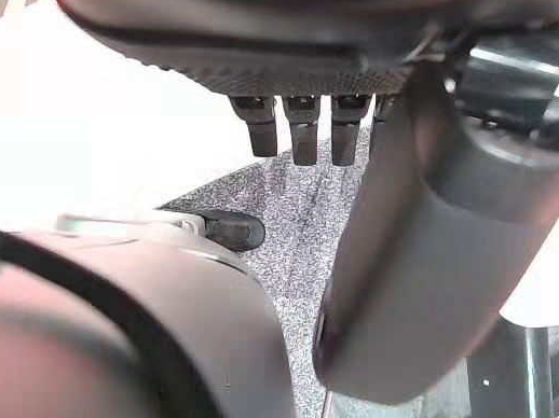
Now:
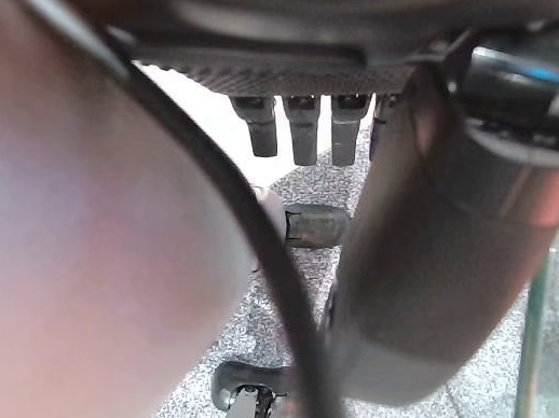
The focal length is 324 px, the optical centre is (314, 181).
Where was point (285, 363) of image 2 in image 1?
hidden
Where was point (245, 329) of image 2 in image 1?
hidden
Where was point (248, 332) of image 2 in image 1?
hidden
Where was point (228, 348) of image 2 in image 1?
hidden
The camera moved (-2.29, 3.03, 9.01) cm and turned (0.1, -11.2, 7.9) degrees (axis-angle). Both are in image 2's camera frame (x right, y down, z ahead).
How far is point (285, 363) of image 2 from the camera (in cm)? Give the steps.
In image 1: hidden, so can't triangulate
Estimated depth: about 52.6 cm
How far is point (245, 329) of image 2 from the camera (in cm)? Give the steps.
In image 1: hidden, so can't triangulate
Estimated depth: about 53.0 cm
